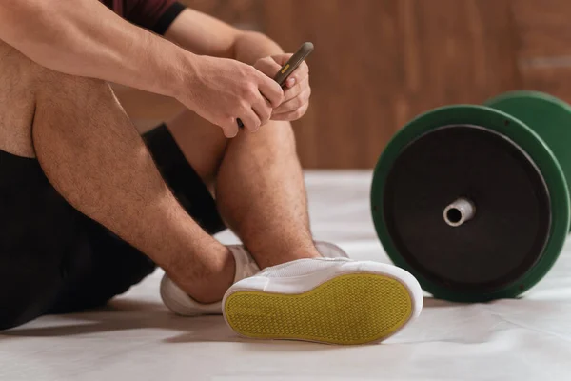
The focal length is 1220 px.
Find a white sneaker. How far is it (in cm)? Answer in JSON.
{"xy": [324, 302], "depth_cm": 162.4}
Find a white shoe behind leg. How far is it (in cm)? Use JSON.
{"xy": [243, 271], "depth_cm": 180.4}
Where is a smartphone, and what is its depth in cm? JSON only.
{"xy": [289, 67], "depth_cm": 174.4}
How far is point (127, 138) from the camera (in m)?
1.707
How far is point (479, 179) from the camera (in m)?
1.861
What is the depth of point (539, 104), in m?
2.352
